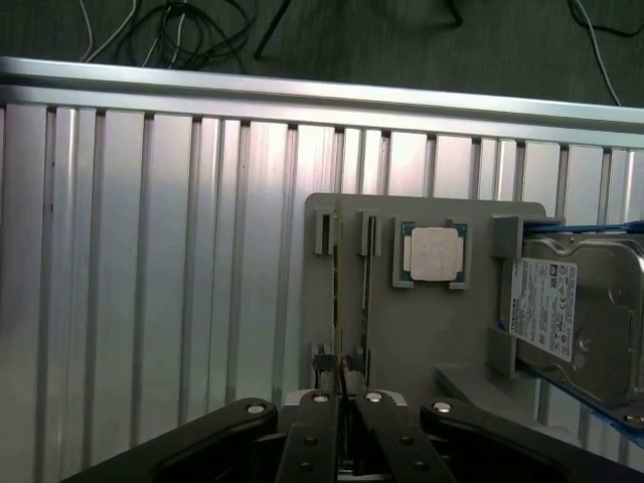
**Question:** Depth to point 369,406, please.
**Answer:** 10.5 centimeters

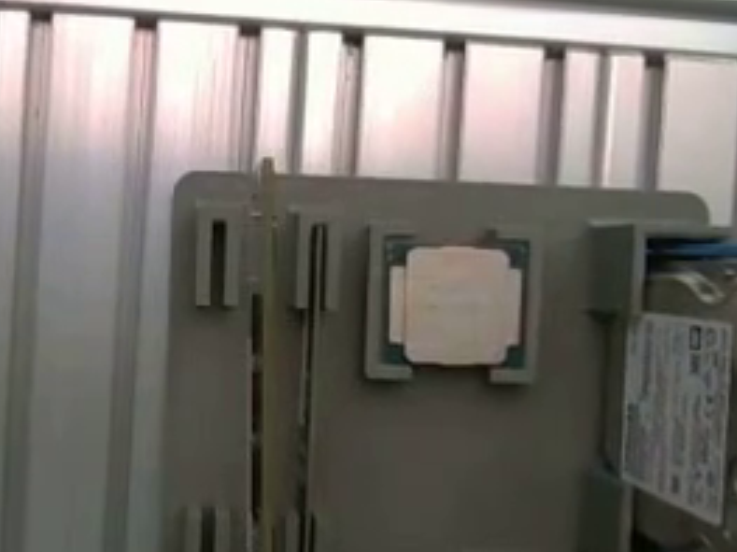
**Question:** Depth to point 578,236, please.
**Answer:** 43.9 centimeters

